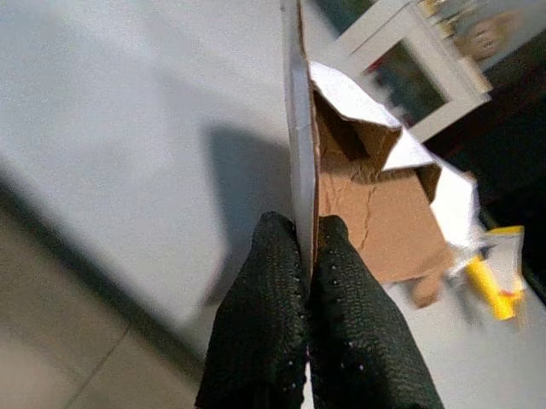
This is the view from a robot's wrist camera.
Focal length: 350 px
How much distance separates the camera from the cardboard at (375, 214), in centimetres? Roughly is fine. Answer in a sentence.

From where the picture was taken, the cardboard at (375, 214) is about 16 centimeters away.

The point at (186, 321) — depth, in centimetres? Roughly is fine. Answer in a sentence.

Along the camera's viewing axis, the point at (186, 321) is 10 centimeters out.

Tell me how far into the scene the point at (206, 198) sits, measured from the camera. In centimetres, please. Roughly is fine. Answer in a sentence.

The camera's distance to the point at (206, 198) comes out to 13 centimeters.

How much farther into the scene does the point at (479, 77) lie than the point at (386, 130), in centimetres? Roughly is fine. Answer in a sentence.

The front-to-back separation from the point at (386, 130) back to the point at (479, 77) is 79 centimeters.

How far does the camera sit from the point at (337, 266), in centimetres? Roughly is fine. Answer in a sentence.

The depth of the point at (337, 266) is 7 centimeters.

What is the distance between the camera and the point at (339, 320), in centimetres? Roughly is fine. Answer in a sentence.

The distance from the camera to the point at (339, 320) is 6 centimeters.

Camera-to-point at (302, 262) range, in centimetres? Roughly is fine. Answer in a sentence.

From where the picture was taken, the point at (302, 262) is about 7 centimeters away.

